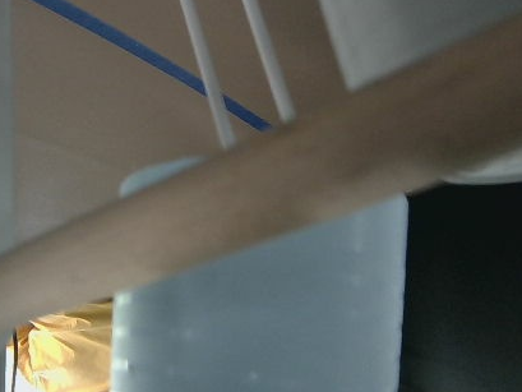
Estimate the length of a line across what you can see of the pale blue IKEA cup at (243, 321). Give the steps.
Physical size: about 5.6 cm
Edges: (114, 321), (400, 321)
Size in the image = 400 - 114 = 286 px
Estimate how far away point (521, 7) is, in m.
0.08
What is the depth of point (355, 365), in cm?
10.6
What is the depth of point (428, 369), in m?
0.45
